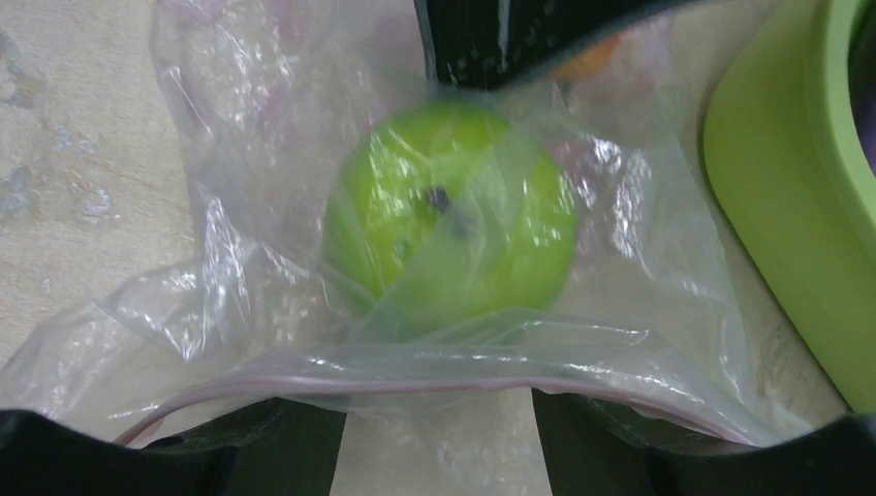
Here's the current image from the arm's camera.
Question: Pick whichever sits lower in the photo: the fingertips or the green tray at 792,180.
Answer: the fingertips

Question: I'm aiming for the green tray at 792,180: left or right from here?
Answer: right

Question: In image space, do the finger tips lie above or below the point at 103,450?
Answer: above

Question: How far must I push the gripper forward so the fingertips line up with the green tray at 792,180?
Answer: roughly 4.6 cm

